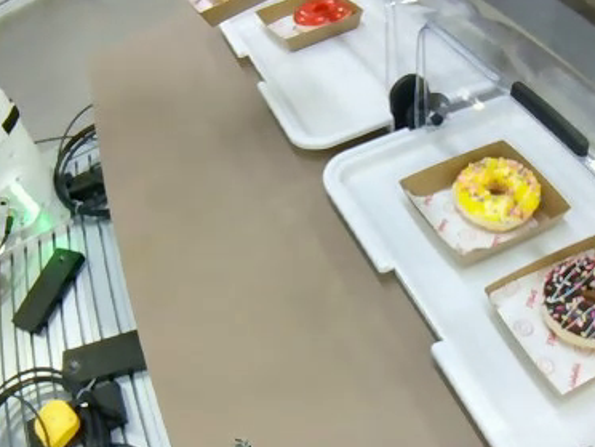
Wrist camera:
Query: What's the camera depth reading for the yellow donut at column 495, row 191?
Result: 60.6 cm, roughly.
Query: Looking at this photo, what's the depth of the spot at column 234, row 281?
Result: Its depth is about 62.7 cm.
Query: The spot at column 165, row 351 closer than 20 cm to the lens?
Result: nope
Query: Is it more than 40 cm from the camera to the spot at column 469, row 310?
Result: yep
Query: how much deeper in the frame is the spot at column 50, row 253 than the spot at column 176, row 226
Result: It's 23.3 cm deeper.
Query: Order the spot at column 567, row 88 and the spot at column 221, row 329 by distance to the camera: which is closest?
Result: The closer one is the spot at column 567, row 88.
